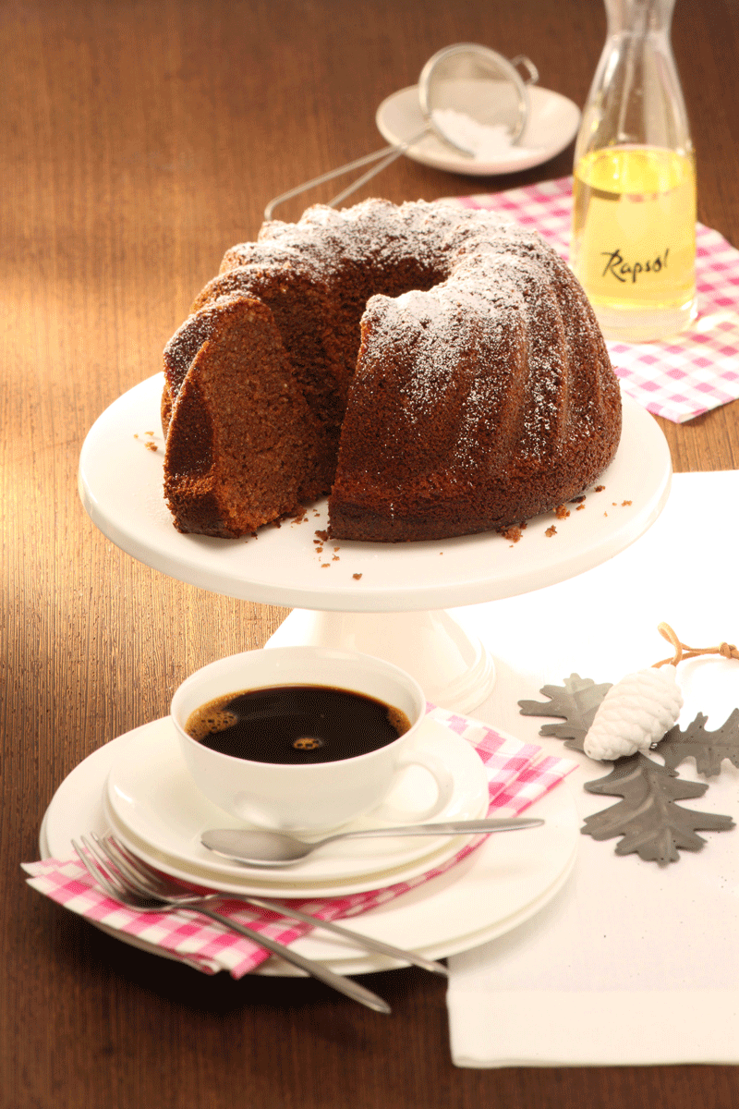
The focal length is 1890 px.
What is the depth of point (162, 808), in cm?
79.3
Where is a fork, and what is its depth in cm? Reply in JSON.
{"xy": [189, 898], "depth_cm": 75.9}
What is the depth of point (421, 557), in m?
0.917
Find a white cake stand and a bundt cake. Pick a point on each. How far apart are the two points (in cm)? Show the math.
White cake stand: at (367, 575), depth ~ 89.2 cm
Bundt cake: at (388, 379), depth ~ 94.6 cm
Difference in the image plane ~ 9.8 cm
Depth difference = 94.6 - 89.2 = 5.4 cm
Distance = sqrt(difference in the image plane**2 + depth difference**2) = sqrt(9.8**2 + 5.4**2) = 11.2 cm
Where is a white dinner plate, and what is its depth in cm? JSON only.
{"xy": [398, 920], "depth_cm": 75.9}
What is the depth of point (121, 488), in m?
0.958
